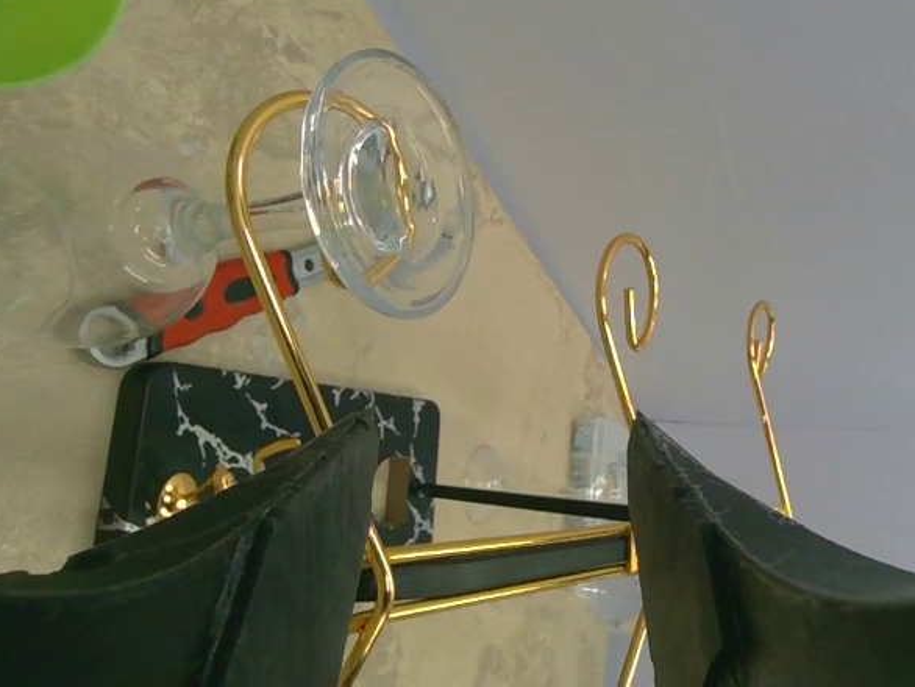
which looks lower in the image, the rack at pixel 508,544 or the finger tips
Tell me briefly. The rack at pixel 508,544 is lower in the image.
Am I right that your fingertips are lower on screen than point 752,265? Yes.
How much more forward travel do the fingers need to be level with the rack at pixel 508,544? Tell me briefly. The approach depth from the fingertips to the rack at pixel 508,544 is about 0.3 in.
